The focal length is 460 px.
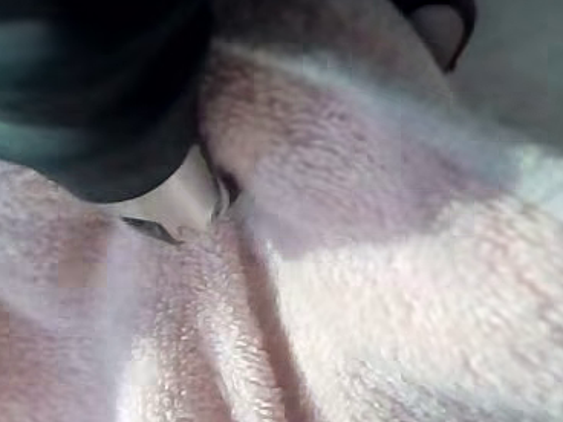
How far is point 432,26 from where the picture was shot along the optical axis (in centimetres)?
11.5

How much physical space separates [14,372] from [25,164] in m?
0.069

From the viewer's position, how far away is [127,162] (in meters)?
0.071

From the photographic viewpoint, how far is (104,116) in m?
0.059

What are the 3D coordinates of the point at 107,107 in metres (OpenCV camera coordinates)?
(-0.023, -0.014, 0.059)

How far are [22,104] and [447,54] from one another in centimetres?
10.4

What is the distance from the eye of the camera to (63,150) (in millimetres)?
62

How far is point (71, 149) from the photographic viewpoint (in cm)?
6.3

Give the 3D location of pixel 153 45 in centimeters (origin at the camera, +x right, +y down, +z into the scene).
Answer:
(-1.7, -2.2, 5.8)

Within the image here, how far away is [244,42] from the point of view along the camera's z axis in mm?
92

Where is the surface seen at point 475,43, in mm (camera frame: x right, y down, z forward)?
(72, -63, 176)

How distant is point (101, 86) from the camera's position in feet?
0.179

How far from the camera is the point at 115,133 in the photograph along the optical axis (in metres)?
0.063

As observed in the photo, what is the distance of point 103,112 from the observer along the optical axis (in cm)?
5.9
